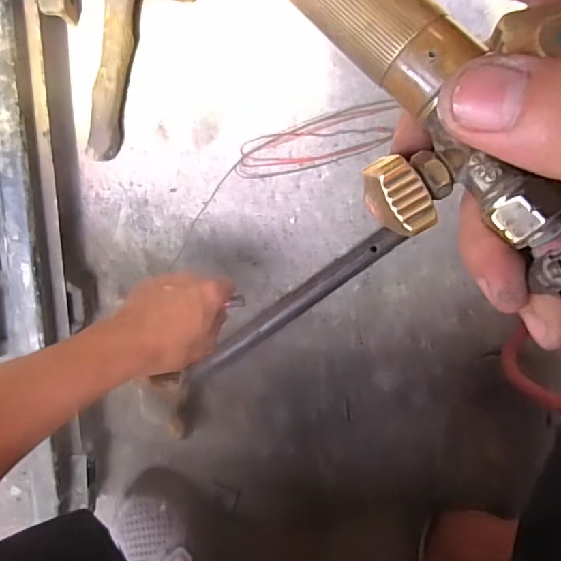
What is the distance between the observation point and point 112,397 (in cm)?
57.0

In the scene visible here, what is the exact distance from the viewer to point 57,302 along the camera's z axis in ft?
1.704

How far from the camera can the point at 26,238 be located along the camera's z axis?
0.489m

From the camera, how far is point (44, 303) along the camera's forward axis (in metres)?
0.504

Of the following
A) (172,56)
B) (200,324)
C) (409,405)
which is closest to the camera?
(200,324)

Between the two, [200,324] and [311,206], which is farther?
[311,206]

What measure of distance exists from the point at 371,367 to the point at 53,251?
38.1 centimetres

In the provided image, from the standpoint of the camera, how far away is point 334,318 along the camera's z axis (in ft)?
1.937

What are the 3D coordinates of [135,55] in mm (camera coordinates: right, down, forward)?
(-168, -261, 554)

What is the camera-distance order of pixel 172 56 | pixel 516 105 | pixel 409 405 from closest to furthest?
1. pixel 516 105
2. pixel 172 56
3. pixel 409 405

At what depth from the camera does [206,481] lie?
58.9 cm

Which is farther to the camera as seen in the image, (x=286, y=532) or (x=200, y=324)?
(x=286, y=532)

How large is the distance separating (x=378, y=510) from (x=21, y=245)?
0.499 metres

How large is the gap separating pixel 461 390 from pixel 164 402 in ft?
1.067

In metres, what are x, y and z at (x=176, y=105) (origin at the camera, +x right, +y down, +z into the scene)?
(-0.121, -0.201, 0.559)

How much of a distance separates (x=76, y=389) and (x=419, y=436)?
0.425 m

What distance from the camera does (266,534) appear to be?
601 mm

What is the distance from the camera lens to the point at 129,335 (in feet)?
1.165

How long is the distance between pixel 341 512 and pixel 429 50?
1.887ft

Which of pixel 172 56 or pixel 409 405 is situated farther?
pixel 409 405

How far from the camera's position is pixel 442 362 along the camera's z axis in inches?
23.66

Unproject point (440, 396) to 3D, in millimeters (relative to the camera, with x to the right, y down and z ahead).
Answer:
(173, 128, 604)

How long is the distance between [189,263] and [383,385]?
0.861 ft
